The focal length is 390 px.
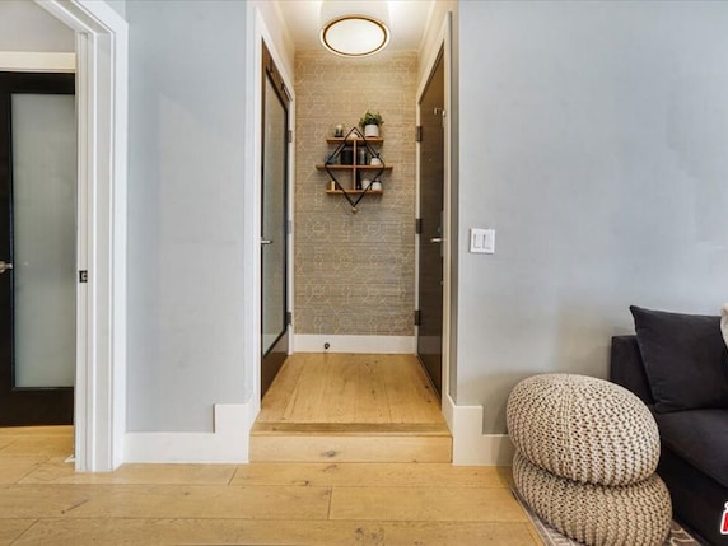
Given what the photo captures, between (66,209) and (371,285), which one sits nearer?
(66,209)

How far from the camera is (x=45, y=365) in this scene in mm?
2340

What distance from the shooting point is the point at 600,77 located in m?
1.85

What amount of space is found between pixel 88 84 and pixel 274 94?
1.08 m

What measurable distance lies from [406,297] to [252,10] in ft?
7.18

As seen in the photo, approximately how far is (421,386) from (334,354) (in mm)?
954

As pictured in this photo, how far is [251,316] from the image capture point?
1.96 meters

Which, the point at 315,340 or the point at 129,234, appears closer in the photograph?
the point at 129,234

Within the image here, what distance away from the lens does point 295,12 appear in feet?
8.68

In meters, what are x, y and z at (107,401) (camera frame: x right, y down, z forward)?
(-1.17, 0.59, 1.84)

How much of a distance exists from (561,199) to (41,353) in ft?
9.73

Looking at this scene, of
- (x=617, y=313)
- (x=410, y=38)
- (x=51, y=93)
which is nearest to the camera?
(x=617, y=313)

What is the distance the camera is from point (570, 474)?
1.38 meters

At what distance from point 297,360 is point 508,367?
5.67 ft

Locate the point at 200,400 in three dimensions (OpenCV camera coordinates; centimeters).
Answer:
(-78, 61, 191)

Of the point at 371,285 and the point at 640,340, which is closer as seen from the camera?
the point at 640,340

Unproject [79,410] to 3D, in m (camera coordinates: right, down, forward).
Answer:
(-1.30, 0.63, 1.85)

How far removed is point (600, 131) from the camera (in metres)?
1.85

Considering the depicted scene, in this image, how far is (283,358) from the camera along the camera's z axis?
2996 mm

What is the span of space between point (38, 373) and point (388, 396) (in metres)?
2.03

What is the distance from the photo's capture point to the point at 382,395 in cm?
237

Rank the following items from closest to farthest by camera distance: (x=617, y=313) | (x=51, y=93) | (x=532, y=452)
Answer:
(x=532, y=452)
(x=617, y=313)
(x=51, y=93)

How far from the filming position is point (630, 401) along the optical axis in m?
1.43
